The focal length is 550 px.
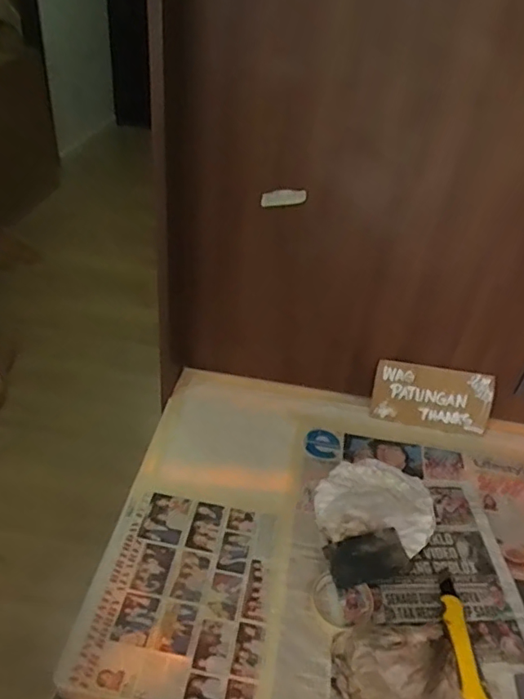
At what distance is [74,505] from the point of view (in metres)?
1.816

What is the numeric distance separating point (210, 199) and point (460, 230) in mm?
411

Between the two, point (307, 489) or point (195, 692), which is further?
point (307, 489)

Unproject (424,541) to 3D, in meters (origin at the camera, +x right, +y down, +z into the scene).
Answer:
(0.245, 0.291, 0.826)

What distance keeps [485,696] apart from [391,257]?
0.642 m

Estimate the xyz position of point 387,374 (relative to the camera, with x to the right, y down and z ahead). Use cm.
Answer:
(23.8, 4.7, 104.0)

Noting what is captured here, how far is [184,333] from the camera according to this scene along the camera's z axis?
104.5 cm

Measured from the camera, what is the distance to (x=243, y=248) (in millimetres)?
957

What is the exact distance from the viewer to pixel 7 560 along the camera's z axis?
5.248 feet

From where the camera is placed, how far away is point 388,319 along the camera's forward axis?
99.9 cm

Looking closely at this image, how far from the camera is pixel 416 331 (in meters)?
1.007

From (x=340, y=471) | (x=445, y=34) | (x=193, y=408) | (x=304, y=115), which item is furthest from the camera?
(x=193, y=408)

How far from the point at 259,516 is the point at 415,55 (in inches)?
28.41

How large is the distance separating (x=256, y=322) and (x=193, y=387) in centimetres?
17.2

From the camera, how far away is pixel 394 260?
93.1 cm

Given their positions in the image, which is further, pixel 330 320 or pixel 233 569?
pixel 330 320

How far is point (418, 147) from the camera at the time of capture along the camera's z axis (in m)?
0.827

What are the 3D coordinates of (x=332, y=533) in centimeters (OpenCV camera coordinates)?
(10.8, 28.1, 83.5)

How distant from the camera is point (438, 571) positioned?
0.808 m

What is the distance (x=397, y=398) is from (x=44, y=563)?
121.0 cm

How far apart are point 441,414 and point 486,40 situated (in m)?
0.622

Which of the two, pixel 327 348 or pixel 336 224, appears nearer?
pixel 336 224

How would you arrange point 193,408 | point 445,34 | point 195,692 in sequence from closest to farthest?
point 195,692
point 445,34
point 193,408
